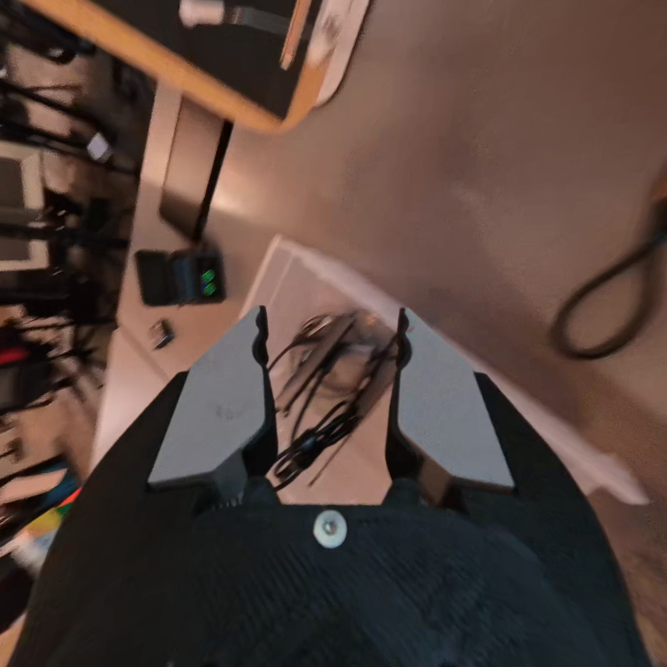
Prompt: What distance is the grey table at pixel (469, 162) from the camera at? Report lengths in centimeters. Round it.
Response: 24 centimeters

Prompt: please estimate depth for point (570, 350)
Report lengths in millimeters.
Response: 228 millimeters

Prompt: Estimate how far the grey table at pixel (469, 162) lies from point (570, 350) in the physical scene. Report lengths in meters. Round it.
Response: 0.18 meters

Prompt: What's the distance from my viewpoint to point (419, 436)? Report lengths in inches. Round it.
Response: 3 inches

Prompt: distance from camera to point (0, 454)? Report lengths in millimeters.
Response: 4551 millimeters

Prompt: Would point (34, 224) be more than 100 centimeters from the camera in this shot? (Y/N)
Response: N

